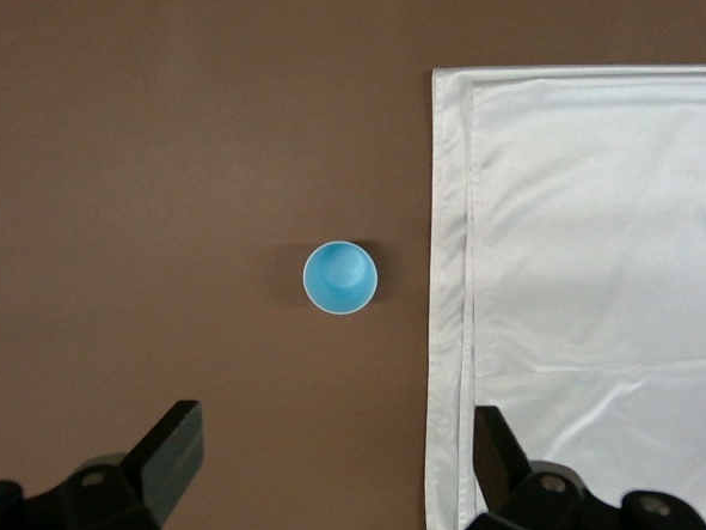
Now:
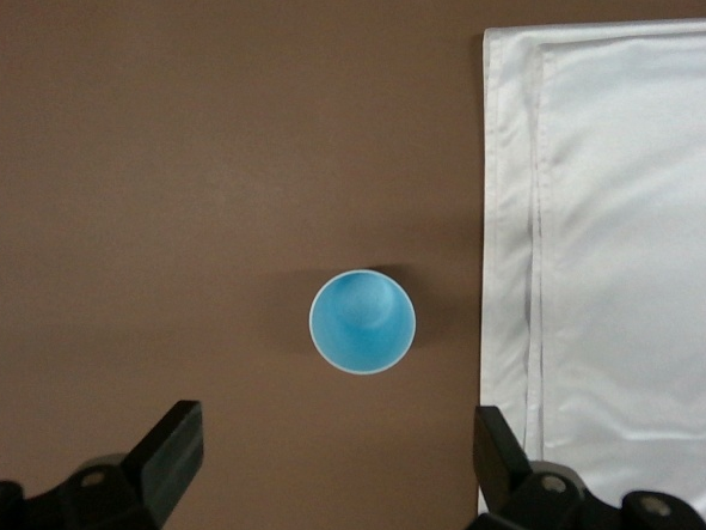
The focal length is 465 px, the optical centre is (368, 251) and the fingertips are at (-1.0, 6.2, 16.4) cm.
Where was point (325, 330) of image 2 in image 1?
[314, 286]
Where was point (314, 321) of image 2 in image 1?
[306, 279]
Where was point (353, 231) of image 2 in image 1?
[335, 214]
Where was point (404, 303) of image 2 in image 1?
[370, 266]
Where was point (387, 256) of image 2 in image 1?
[360, 233]
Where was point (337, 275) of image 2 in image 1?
[323, 245]
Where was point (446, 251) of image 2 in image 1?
[403, 229]
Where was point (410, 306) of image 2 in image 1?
[374, 268]
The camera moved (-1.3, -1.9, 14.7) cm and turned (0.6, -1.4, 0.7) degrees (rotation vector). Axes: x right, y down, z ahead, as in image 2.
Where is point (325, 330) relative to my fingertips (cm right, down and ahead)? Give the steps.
Match in image 1: (314, 286)
Lens distortion: small
Without the rotation = (314, 286) rotated by (-0.6, 1.4, -0.7) degrees = (326, 291)
Shift in y = 291 - 330 = -39 px
Pixels from centre = 291 - 251 = 40 px
Depth = (focal length * move down - pixels from centre * move ahead) / shift = (465 * (-1.9) - 40 * 14.7) / (-39) = (-883.5 - 588) / (-39) = -1471.5 / (-39) = 37.7 cm
Right of the camera = (x - centre x) * depth / focal length = (325 - 368) * 37.7 / 465 = -3.5 cm
Down from the camera = (y - centre y) * depth / focal length = (330 - 251) * 37.7 / 465 = 6.4 cm
Offset = (right, down, depth) - fingertips = (-3.5, 6.4, 37.7) - (-1.0, 6.2, 16.4) = (-2.5, 0.2, 21.3) cm
Would closing now pinch that exact spot? no
